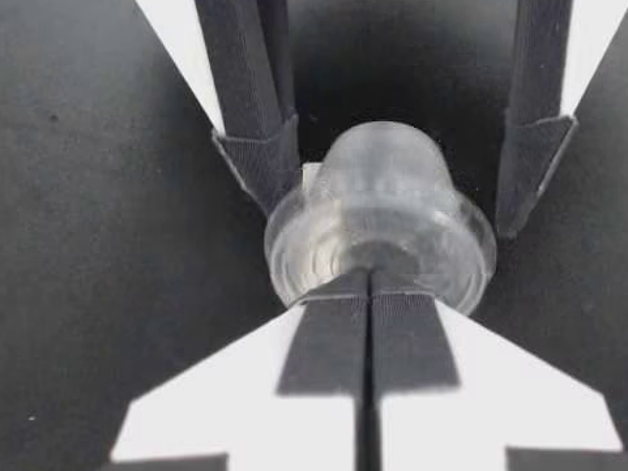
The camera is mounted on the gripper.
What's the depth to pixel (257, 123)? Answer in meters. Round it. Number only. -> 0.15
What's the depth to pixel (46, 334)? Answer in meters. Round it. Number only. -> 0.19
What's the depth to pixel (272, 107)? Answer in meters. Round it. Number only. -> 0.15
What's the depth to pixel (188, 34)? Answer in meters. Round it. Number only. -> 0.13
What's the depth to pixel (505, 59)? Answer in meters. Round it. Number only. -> 0.21
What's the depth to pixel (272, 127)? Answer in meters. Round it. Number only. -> 0.15
